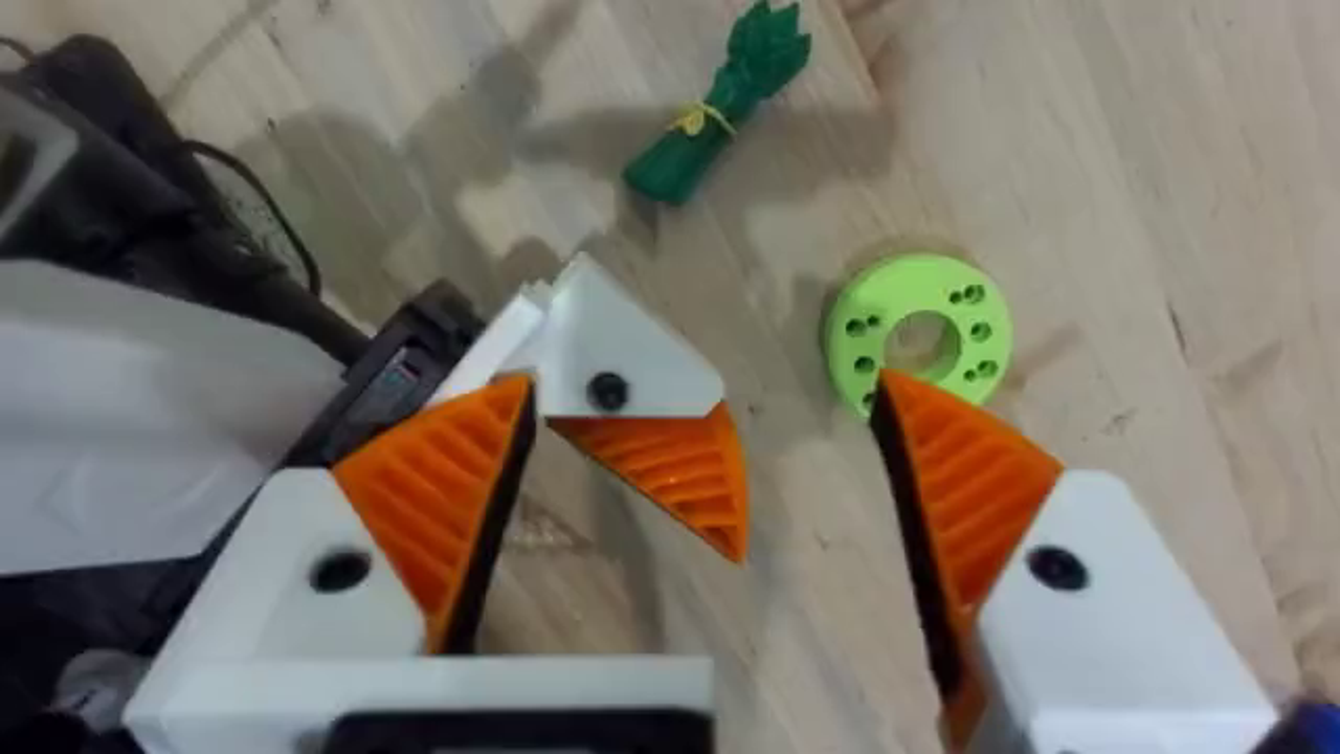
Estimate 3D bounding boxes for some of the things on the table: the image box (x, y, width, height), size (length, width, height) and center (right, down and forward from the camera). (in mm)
- lime green plastic ring: [825, 253, 188, 164], [88, 74, 21], [119, -24, 371] mm

